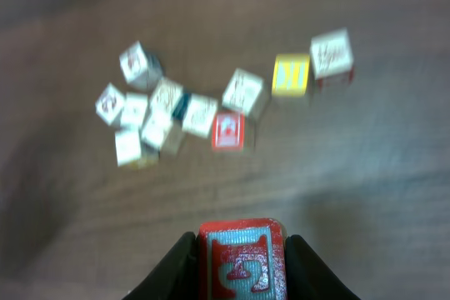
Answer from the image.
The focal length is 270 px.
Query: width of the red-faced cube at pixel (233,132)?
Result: The span of the red-faced cube at pixel (233,132) from edge to edge is 37mm.
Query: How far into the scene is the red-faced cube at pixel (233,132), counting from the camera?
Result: The photo places the red-faced cube at pixel (233,132) at a depth of 234mm.
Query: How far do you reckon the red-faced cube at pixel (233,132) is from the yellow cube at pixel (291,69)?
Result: Measured point to point, the red-faced cube at pixel (233,132) and the yellow cube at pixel (291,69) are 72mm apart.
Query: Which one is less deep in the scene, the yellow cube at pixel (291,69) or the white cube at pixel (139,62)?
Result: Of the white cube at pixel (139,62) and the yellow cube at pixel (291,69), the one nearer the lens is the yellow cube.
